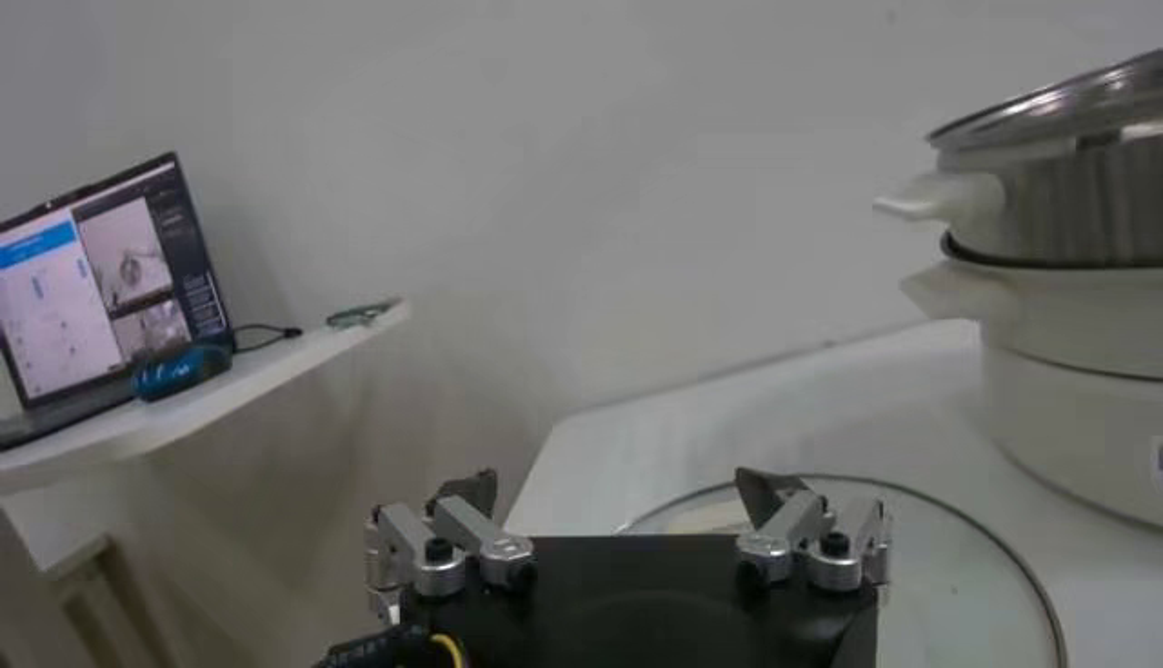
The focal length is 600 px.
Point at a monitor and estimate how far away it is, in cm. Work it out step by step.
Position in the image: (111, 298)
Edge pixels: (71, 193), (127, 370)
Size in pixels = √((127 - 71)² + (370 - 193)²) = 186 px
Real size ≈ 24.0 cm
Distance = focal length · real size / size in pixels = 600 · 24.0 / 186 = 77.4 cm
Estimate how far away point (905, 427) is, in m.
0.479
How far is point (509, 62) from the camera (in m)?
0.681
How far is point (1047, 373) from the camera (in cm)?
32.7
